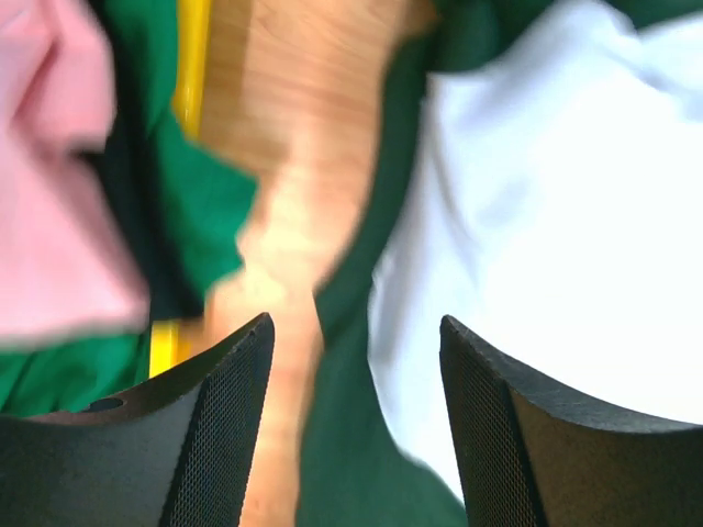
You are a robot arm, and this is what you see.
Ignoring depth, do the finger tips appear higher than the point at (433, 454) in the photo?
Yes.
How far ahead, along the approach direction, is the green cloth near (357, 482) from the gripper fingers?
Around 0.011 m to go.
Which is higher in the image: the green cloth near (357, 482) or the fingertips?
In the image, the fingertips appear higher than the green cloth near (357, 482).
